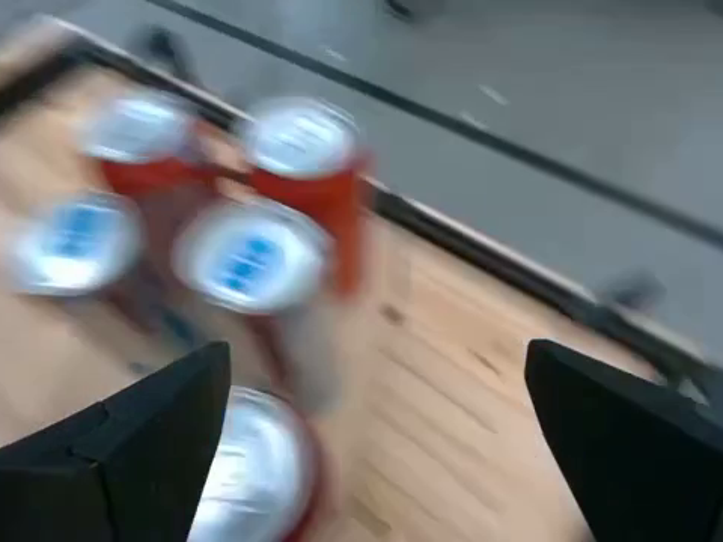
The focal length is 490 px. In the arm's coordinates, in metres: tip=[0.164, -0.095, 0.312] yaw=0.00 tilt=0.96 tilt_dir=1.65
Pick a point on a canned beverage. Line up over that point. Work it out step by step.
Canned beverage: at (262, 484)
Where the gripper would land: (395, 531)
Offset right in the picture ≈ -0.041 m
Offset up in the picture ≈ -0.015 m (measured parallel to the ground, though from here the point appears above the landing spot)
Picture right, in the arm's axes = (cos(yaw), sin(yaw)) = (cos(0.00), sin(0.00)) = (1.000, 0.000)
Picture up, in the arm's axes = (-sin(yaw), cos(yaw)) = (0.000, 1.000)
Move = offset right * picture right + offset up * picture up = -0.041 * (1.000, 0.000) + (-0.015) * (0.000, 1.000) = (-0.041, -0.015) m
New position = tip + move = (0.164, -0.095) + (-0.041, -0.015) = (0.123, -0.110) m
Distance to move = sqrt((-0.041)^2 + (-0.015)^2) = 0.044 m
Lined up before moving (within 0.02 m)? 0.044 >= 0.02, so no
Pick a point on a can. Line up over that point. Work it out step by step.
Can: at (306, 155)
Where the gripper would land: (395, 531)
Offset right in the picture ≈ -0.032 m
Offset up in the picture ≈ 0.130 m
Picture right, in the arm's axes = (cos(yaw), sin(yaw)) = (cos(0.00), sin(0.00)) = (1.000, 0.000)
Picture up, in the arm's axes = (-sin(yaw), cos(yaw)) = (0.000, 1.000)
Move = offset right * picture right + offset up * picture up = -0.032 * (1.000, 0.000) + 0.130 * (0.000, 1.000) = (-0.032, 0.130) m
New position = tip + move = (0.164, -0.095) + (-0.032, 0.130) = (0.132, 0.035) m
Distance to move = sqrt((-0.032)^2 + 0.130^2) = 0.134 m
Lined up before moving (within 0.02 m)? 0.134 >= 0.02, so no
